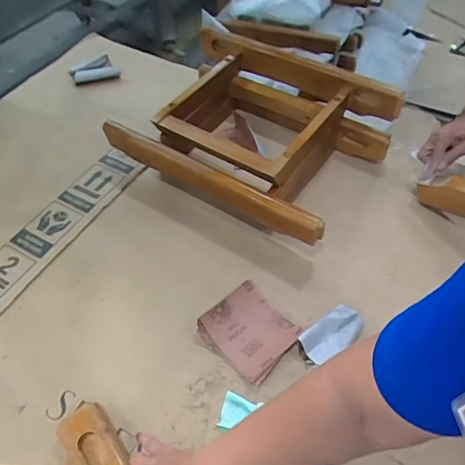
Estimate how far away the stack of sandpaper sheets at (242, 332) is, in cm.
70.4
